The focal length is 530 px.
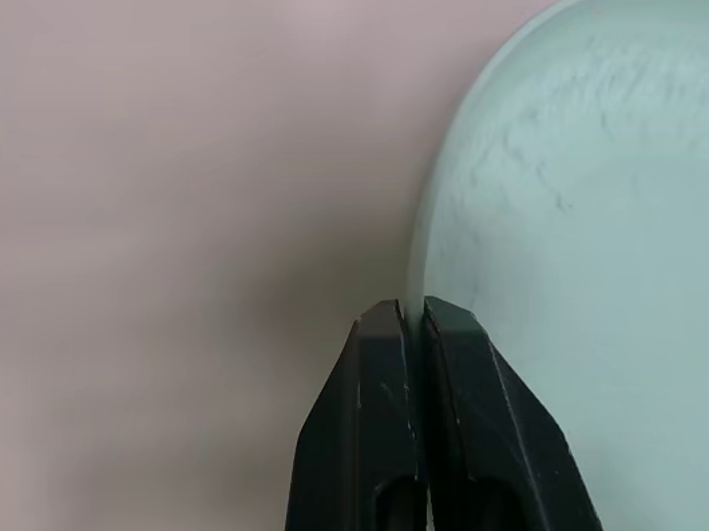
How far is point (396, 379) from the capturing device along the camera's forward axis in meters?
0.069

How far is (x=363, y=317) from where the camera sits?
8.1 cm

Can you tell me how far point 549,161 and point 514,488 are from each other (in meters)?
0.096

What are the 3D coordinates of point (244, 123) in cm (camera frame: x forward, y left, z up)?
(13.1, 2.7, 3.5)

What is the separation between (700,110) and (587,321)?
0.078 m

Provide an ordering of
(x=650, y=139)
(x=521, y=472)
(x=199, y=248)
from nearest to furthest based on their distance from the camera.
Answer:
(x=521, y=472) → (x=199, y=248) → (x=650, y=139)

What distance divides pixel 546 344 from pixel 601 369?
16 millimetres

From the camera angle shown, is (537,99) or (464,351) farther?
(537,99)

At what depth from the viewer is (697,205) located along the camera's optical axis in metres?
0.153

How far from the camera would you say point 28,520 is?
9.3 centimetres

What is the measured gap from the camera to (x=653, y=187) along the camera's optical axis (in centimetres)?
14.7

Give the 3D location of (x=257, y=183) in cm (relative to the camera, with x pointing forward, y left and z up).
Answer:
(12.7, 2.3, 2.0)

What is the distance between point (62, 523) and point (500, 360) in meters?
0.083

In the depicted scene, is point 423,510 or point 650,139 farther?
point 650,139

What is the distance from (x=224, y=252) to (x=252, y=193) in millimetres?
16

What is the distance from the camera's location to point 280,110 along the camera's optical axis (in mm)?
136

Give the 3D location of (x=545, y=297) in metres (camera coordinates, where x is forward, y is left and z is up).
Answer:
(0.125, -0.045, -0.008)

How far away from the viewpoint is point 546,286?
12.6 centimetres

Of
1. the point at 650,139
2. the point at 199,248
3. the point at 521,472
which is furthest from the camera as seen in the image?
the point at 650,139

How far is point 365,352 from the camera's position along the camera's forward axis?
7.3cm

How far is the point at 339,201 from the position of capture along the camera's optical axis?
13.0 centimetres

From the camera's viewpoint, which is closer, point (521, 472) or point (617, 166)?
point (521, 472)

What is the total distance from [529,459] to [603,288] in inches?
3.25
